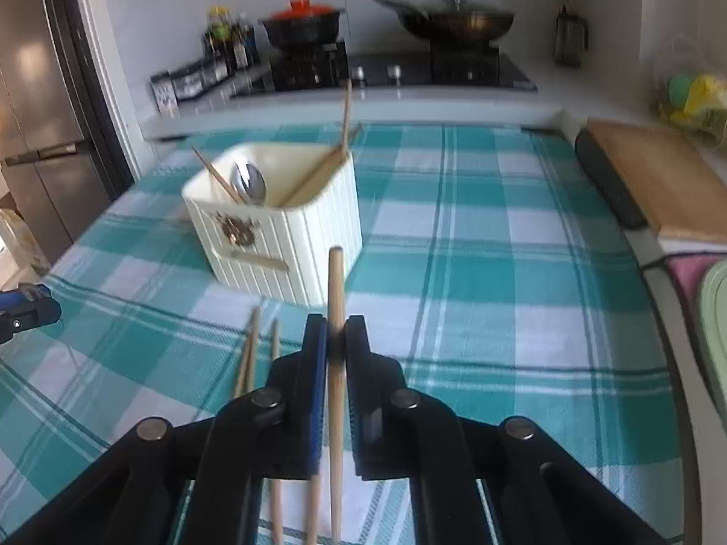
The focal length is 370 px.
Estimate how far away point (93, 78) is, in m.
0.75
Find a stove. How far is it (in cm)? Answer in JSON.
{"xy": [317, 66], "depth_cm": 95.2}
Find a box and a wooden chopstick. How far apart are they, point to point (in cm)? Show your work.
Box: pixel (271, 251), depth ≈ 35.1 cm
Wooden chopstick: pixel (274, 343), depth ≈ 35.0 cm
Difference in the image plane ≈ 9.1 cm
Depth difference = 35.1 − 35.0 = 0.1 cm
Total distance = √(difference in the image plane² + depth difference²) = √(9.1² + 0.1²) = 9.1 cm
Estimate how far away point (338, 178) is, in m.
0.35
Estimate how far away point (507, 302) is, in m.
0.35
